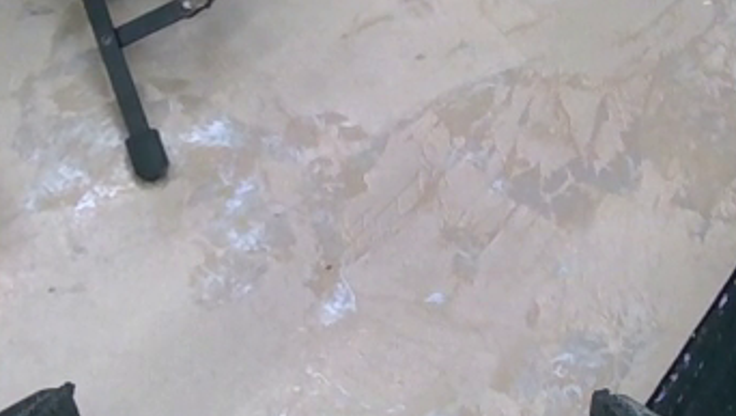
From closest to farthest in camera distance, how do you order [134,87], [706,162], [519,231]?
1. [134,87]
2. [519,231]
3. [706,162]

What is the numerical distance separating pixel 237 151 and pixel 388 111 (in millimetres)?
84

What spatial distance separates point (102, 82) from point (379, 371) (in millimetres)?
190

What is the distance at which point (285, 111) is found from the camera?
0.465m

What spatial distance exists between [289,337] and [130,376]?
0.231ft

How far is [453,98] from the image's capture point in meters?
0.497

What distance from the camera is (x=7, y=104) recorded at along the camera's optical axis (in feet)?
1.407

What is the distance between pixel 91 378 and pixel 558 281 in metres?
0.226

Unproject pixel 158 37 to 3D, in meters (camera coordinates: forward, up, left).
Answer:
(0.467, 0.084, 0.104)

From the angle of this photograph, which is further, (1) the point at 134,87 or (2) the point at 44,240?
(1) the point at 134,87

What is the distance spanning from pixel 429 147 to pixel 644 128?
13.3cm

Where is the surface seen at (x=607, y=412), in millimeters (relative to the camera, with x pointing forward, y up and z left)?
(134, -30, -35)

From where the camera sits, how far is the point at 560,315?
449mm

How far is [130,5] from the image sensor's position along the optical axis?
47.3 cm

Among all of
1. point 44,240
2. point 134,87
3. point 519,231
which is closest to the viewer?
point 44,240

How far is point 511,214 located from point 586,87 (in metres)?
0.103

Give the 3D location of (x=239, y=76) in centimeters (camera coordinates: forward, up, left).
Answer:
(46.9, 6.5, 6.4)

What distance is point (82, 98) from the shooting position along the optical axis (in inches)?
17.34

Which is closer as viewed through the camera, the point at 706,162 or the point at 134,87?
the point at 134,87

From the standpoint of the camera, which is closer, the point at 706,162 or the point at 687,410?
the point at 687,410

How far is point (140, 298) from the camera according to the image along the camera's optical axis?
400 millimetres

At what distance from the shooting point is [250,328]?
1.333 feet

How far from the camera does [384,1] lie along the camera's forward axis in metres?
0.517
